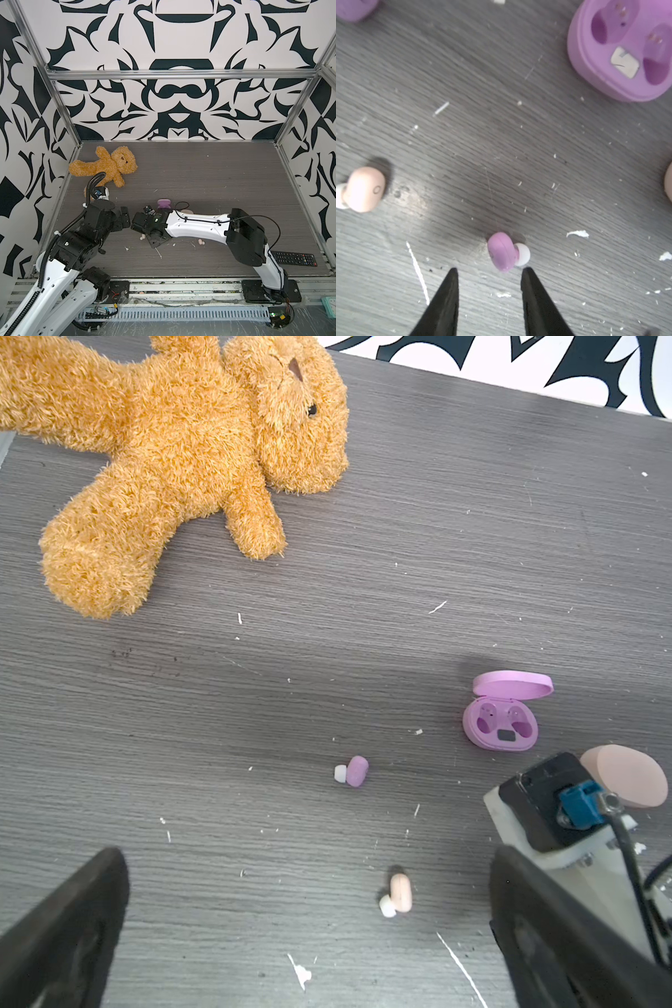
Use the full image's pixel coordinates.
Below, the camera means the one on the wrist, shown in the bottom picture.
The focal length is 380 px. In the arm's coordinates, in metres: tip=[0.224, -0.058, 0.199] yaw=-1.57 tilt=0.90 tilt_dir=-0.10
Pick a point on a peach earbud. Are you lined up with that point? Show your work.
Peach earbud: at (399, 893)
Going straight down, the gripper lands at: (268, 852)
Error right in the image ~ 0.089 m
Error up in the image ~ -0.025 m
Image right, in the arm's axes = (cos(yaw), sin(yaw)) = (cos(-1.57), sin(-1.57)) = (0.001, -1.000)
Image up, in the arm's axes = (-sin(yaw), cos(yaw)) = (1.000, 0.001)
Move = error right * image right + error up * image up = 0.089 * (0.001, -1.000) + (-0.025) * (1.000, 0.001) = (-0.025, -0.089) m
Goal = tip + move = (0.224, -0.058) + (-0.025, -0.089) = (0.199, -0.147) m
Distance to move = sqrt((-0.025)**2 + (-0.089)**2) = 0.092 m
Lined up (within 0.02 m)? 0.092 >= 0.02, so no
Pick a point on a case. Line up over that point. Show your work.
Case: at (504, 715)
Going straight down, the gripper lands at: (268, 852)
Error right in the image ~ 0.190 m
Error up in the image ~ 0.094 m
Image right, in the arm's axes = (cos(yaw), sin(yaw)) = (cos(-1.57), sin(-1.57)) = (0.001, -1.000)
Image up, in the arm's axes = (-sin(yaw), cos(yaw)) = (1.000, 0.001)
Move = error right * image right + error up * image up = 0.190 * (0.001, -1.000) + 0.094 * (1.000, 0.001) = (0.094, -0.190) m
Goal = tip + move = (0.224, -0.058) + (0.094, -0.190) = (0.318, -0.248) m
Distance to move = sqrt(0.094**2 + (-0.190)**2) = 0.212 m
Lined up before the move (within 0.02 m)? 0.212 >= 0.02, so no
